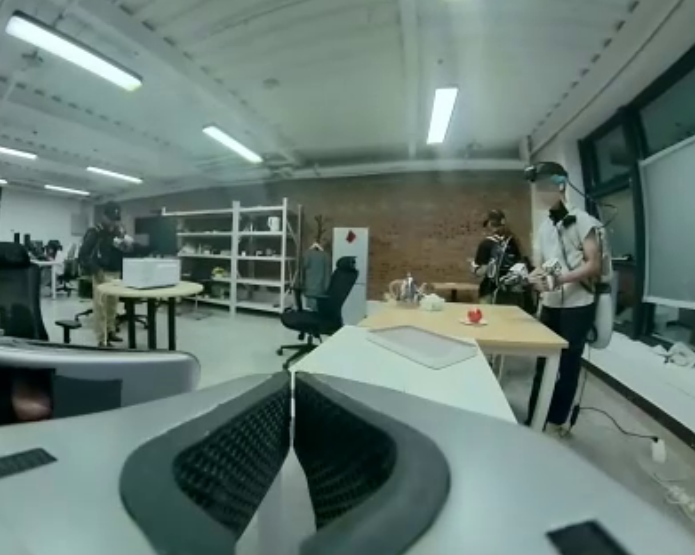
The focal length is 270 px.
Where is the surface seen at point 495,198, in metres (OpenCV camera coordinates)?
(2.369, -1.183, 4.012)

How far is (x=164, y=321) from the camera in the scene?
3472mm

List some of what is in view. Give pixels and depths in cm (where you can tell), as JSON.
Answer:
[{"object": "wooden table", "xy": [463, 324], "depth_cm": 146.1}, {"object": "person", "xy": [559, 257]}, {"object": "brick wall", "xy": [411, 233], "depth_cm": 432.5}]

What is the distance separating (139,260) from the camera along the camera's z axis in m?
1.84

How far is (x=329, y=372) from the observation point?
0.79 m

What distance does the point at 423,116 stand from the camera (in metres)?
3.06

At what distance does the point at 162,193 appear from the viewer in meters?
5.18

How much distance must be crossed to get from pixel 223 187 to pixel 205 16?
4083 millimetres

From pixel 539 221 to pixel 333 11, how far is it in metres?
3.84

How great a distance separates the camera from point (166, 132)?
3.02m

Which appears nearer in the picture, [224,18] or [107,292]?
[224,18]

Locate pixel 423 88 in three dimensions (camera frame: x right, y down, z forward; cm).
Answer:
(88.0, -194.2, 243.4)

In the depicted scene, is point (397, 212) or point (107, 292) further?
point (397, 212)

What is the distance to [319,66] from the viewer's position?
2042 millimetres

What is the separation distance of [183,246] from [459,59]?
534.8 centimetres

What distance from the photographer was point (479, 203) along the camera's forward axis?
4074mm

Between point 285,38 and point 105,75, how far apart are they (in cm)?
150.0

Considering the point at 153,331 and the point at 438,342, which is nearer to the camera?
the point at 438,342
